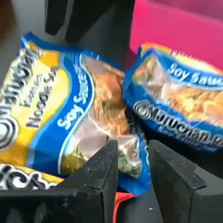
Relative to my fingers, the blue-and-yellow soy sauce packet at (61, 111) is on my left.
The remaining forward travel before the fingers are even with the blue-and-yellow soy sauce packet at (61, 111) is 0.018 m.
